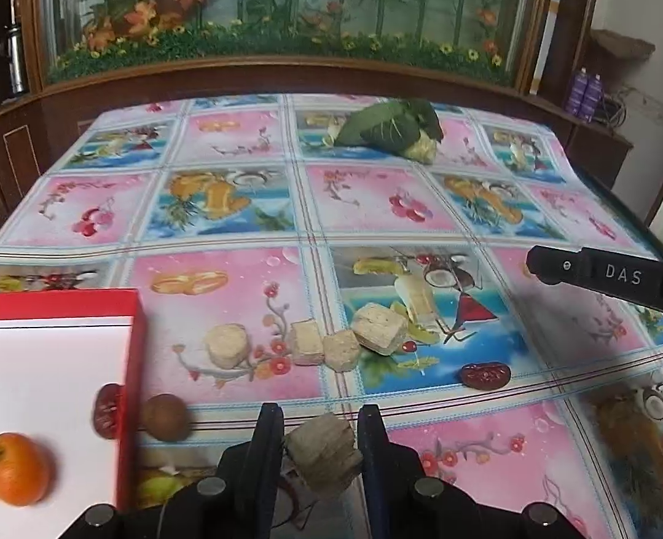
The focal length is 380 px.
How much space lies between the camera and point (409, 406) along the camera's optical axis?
192 millimetres

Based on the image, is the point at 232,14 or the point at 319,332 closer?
the point at 319,332

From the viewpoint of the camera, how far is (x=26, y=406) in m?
0.147

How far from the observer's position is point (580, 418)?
7.52 inches

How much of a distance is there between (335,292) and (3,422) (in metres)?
0.226

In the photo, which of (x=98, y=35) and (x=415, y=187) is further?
(x=98, y=35)

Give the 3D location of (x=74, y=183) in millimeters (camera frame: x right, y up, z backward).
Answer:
(-276, 103, -336)

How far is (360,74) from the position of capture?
1154 mm

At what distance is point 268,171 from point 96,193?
18.3cm

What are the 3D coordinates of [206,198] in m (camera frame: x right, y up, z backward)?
(-0.114, 0.067, -0.334)

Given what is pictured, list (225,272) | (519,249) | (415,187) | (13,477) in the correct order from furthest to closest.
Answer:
(415,187)
(519,249)
(225,272)
(13,477)

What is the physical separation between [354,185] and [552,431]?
28.4cm

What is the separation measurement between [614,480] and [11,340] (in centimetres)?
39.0

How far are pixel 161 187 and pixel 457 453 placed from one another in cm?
34.2

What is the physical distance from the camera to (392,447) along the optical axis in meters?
0.091

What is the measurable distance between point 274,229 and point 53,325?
18.2 centimetres

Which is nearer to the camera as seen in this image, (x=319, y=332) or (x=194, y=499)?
(x=194, y=499)

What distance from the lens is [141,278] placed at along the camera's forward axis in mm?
245

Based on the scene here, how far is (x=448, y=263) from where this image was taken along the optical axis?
292 millimetres

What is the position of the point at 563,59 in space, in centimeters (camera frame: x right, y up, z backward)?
(99.4, 94.4, -122.8)

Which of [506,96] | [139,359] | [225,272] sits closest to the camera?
[139,359]

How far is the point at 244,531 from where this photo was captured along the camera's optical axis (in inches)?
2.53
